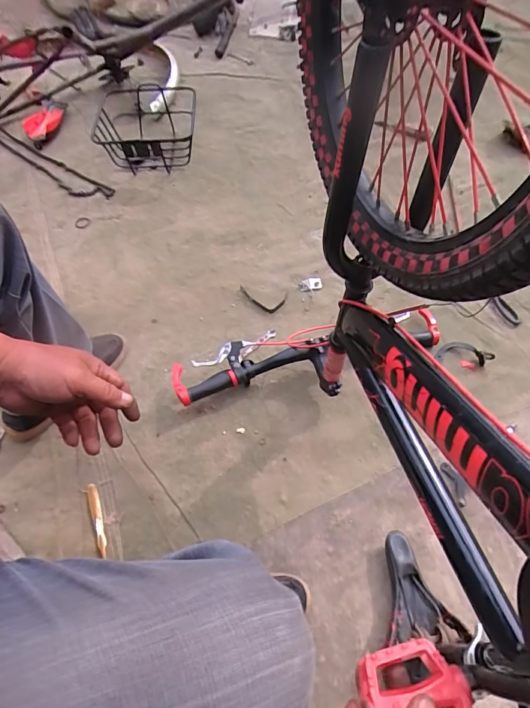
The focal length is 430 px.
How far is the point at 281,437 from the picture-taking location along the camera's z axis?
0.805 metres

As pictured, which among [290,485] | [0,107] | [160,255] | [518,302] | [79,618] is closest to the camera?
[79,618]

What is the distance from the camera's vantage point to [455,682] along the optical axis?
1.075ft

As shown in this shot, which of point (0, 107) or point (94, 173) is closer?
point (94, 173)

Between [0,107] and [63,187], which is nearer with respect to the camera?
[63,187]

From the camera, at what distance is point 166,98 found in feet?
4.254

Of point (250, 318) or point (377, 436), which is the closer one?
point (377, 436)

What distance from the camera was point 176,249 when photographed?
1.056 m

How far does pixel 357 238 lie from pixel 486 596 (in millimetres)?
409

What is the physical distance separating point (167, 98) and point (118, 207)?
0.420 m

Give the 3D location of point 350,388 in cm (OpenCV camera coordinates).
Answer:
(17.1, 6.8, 85.1)

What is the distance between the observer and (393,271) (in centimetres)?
44.5

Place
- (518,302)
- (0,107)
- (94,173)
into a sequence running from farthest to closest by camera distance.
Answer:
(0,107)
(94,173)
(518,302)

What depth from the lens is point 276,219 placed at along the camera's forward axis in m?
1.056

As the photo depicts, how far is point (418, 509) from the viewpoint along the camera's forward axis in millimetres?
727

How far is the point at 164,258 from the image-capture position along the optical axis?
1.058 meters

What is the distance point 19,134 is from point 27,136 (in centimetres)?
3.1

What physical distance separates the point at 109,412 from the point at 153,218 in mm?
764

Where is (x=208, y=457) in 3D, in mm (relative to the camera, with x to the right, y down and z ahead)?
(-105, 191, 792)

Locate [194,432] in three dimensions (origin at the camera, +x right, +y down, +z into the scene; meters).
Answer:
(-0.135, 0.150, 0.815)

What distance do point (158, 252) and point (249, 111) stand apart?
1.861ft

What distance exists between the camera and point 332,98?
0.498m

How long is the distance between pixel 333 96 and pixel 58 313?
0.520 m
